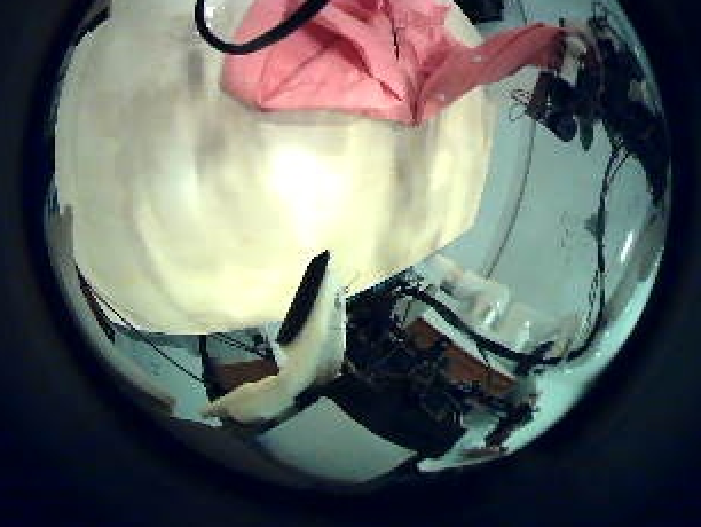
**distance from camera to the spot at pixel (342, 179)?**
8.5 in

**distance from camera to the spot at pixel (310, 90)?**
3.4 in

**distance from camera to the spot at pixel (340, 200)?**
9.3 in

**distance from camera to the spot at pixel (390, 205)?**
11.8 in

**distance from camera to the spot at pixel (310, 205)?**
8.5 in

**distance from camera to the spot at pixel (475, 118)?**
12.0 in

